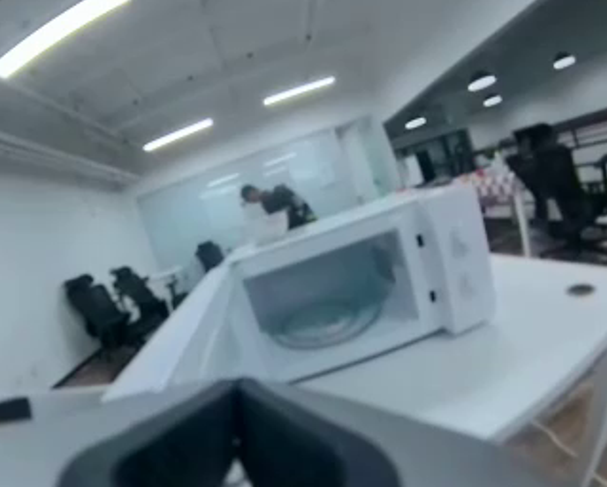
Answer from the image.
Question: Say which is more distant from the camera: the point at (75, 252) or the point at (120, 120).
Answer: The point at (120, 120).

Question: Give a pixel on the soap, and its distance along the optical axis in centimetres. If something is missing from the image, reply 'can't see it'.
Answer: can't see it

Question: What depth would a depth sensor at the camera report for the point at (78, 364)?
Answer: 263 centimeters.

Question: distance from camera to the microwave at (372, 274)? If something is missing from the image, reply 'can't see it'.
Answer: 69 centimeters.

